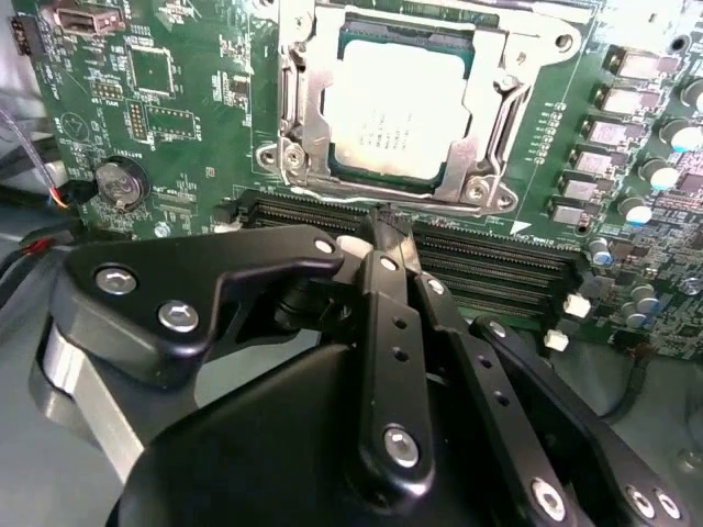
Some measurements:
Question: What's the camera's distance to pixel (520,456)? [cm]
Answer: It's 7.1 centimetres away.

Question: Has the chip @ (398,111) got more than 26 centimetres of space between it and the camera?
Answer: No

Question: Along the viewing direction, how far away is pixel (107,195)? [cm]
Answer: 19.2 centimetres from the camera.

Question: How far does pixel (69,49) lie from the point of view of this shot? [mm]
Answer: I'd say 161 millimetres.

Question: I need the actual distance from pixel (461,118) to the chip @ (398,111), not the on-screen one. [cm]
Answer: My estimate is 2.1 centimetres.

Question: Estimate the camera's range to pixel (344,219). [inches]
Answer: Roughly 7.1 inches from the viewpoint.

